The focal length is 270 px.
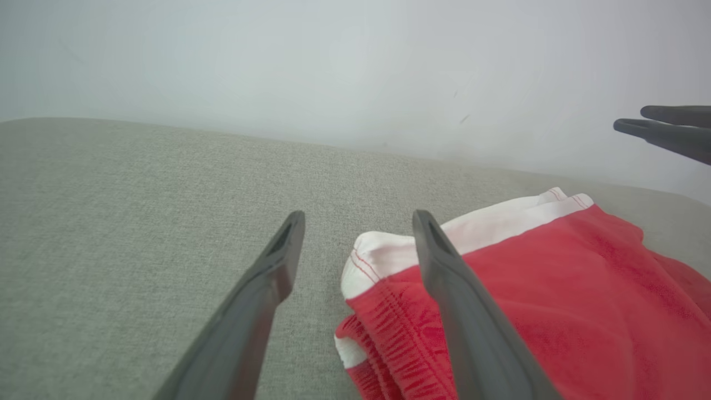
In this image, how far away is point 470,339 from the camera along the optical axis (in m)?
0.062

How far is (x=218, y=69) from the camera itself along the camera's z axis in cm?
36.3

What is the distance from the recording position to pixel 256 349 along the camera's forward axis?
65mm

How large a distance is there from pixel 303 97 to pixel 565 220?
1.189ft

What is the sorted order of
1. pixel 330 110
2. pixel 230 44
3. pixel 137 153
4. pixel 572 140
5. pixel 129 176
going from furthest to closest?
pixel 572 140 → pixel 330 110 → pixel 230 44 → pixel 137 153 → pixel 129 176

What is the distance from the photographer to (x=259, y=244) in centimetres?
17.9

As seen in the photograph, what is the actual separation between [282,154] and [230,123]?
8.43 inches

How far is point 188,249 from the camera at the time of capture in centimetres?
16.8

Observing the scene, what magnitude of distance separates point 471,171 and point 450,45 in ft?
0.602

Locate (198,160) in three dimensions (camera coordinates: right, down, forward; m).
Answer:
(-0.140, -0.045, 0.235)

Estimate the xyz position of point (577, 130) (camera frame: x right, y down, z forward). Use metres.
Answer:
(0.389, -0.142, 0.462)

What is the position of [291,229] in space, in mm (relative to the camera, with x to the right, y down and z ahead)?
(-23, 6, 93)

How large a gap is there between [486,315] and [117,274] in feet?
0.620

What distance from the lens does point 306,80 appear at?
38.3 cm

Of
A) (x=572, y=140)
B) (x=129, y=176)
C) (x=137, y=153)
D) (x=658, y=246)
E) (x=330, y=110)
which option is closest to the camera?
(x=129, y=176)

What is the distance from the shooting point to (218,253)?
0.170 meters

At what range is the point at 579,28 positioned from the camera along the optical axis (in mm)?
349

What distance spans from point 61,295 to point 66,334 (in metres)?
0.025

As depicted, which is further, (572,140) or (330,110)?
(572,140)

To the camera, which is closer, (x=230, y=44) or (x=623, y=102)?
(x=230, y=44)

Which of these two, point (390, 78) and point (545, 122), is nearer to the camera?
point (390, 78)

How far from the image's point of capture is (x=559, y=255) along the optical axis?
0.221m

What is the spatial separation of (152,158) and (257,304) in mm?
232
